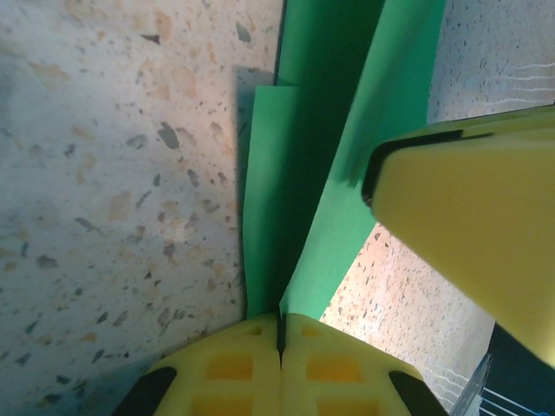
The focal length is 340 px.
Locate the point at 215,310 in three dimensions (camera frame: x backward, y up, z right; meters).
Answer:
(-0.078, -0.024, -0.014)

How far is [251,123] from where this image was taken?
0.073 m

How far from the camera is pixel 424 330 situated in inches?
8.60

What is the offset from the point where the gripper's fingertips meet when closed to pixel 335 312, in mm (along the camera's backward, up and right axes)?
(-29, -4, 20)

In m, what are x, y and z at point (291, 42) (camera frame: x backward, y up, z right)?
(-0.075, 0.037, 0.003)

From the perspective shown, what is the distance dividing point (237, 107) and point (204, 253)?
0.032 meters

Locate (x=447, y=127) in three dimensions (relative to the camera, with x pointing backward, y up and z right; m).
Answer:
(-0.087, 0.021, 0.044)

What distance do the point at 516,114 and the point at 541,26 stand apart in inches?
11.19

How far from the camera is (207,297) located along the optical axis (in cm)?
7.6

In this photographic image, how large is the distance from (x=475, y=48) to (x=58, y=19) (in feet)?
0.638

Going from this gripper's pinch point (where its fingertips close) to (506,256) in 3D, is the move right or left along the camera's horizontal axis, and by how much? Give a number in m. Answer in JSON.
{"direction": "right", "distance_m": 0.035}

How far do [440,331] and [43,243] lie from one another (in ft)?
0.901

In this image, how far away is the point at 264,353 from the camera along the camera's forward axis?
6.9cm

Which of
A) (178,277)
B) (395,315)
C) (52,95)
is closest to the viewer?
(52,95)

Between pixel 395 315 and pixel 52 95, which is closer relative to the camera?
pixel 52 95

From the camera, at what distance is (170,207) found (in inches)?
2.52

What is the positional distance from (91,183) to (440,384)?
349 millimetres

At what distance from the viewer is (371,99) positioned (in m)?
0.094

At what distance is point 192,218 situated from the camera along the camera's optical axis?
68 mm

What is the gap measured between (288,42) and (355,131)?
0.030m

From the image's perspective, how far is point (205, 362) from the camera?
67mm

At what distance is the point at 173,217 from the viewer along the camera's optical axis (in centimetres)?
6.5

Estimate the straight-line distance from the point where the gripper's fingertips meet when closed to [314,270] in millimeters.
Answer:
19

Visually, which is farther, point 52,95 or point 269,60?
point 269,60

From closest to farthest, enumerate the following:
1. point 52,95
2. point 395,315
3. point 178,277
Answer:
point 52,95 → point 178,277 → point 395,315

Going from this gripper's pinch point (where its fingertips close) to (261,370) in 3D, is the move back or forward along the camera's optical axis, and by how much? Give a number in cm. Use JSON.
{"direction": "back", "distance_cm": 2.9}
